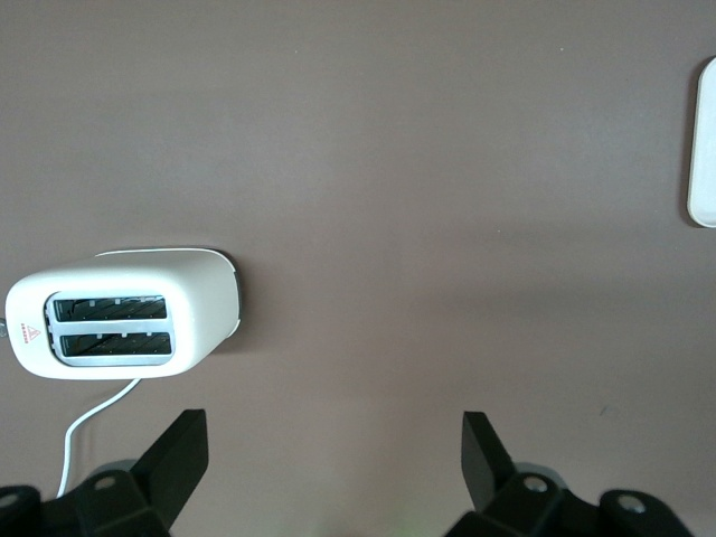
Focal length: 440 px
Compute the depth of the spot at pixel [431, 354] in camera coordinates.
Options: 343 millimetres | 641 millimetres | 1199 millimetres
641 millimetres
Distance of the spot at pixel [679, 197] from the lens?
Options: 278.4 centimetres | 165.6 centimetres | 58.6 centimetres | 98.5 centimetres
58.6 centimetres
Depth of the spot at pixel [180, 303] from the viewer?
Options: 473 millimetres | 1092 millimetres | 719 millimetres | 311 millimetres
473 millimetres
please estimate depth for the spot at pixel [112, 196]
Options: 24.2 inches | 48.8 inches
24.2 inches
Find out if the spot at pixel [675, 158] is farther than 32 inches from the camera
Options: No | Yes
No
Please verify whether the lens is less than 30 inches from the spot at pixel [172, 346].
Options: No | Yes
Yes
